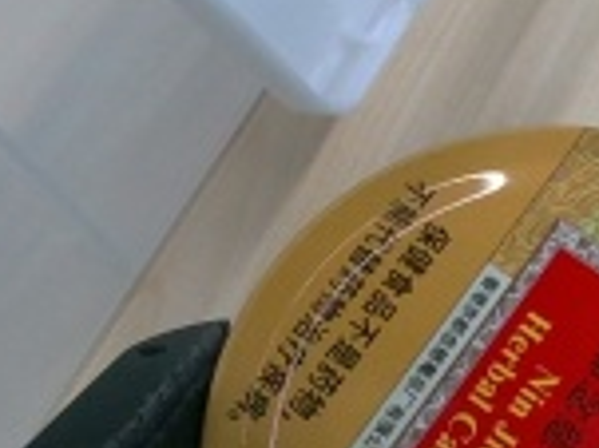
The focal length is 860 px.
depth of the spot at pixel column 81, row 319 (cm):
18.8
distance from camera to the spot at pixel column 61, row 311 (cm):
18.9
real distance the spot at pixel column 81, row 319 to the spot at pixel column 61, row 311 (cm):
0.5
the spot at pixel column 446, row 358 ↔ the spot at pixel column 279, row 37 distance (cm):
6.8
the spot at pixel column 410, row 53–the spot at pixel column 406, row 287 distance (cm):
13.1
the spot at pixel column 53, row 362 depth value (cm):
18.5
the spot at pixel column 406, row 287 depth (from camera) (cm):
7.9
